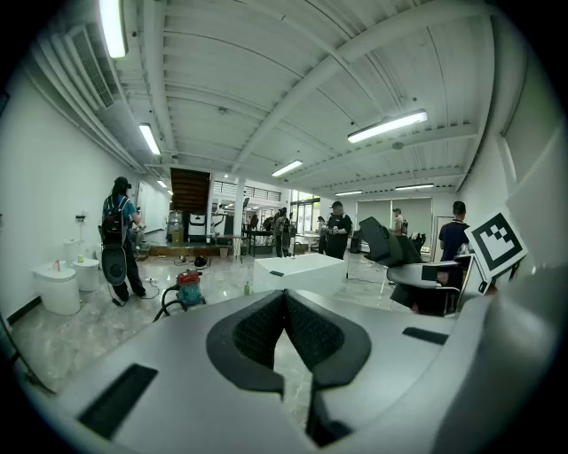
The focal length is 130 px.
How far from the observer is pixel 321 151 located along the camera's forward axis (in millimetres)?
2759

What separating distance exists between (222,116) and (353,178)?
4.199m

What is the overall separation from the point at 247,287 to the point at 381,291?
2.438 m

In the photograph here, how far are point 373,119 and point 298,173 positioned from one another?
2.673 metres

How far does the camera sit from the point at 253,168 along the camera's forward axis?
3925 mm

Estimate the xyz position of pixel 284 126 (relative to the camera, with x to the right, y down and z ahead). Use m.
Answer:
(0.030, -1.694, 2.022)

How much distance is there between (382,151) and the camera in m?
2.039

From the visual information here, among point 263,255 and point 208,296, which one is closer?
point 208,296

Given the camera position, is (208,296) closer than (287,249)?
Yes

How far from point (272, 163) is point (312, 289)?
3.285m

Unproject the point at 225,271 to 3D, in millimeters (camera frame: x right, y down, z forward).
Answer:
(-1263, 1066, 2762)

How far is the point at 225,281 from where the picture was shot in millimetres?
2301

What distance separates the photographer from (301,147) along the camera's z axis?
2.691m

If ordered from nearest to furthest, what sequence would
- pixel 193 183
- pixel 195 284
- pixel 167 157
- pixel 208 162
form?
1. pixel 195 284
2. pixel 167 157
3. pixel 208 162
4. pixel 193 183

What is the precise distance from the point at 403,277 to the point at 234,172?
4560 millimetres

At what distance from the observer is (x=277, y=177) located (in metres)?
4.729

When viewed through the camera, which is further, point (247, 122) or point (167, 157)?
point (167, 157)

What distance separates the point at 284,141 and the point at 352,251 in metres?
4.984

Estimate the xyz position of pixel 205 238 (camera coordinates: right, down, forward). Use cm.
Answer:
(-267.2, 52.0, 425.9)

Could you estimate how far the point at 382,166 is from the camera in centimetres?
294.8

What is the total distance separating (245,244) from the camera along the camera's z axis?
4576 mm

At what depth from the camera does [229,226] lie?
169.79 inches

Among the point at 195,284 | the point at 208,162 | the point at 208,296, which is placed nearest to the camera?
the point at 195,284
